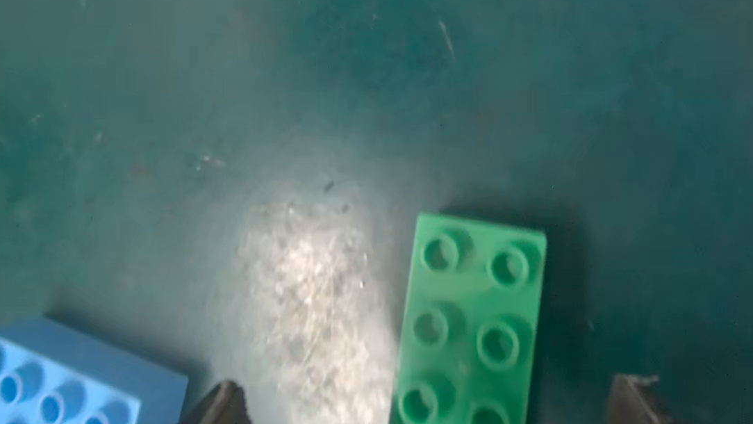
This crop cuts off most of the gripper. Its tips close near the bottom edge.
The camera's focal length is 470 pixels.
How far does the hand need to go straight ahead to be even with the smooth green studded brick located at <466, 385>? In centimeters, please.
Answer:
1.5 cm.
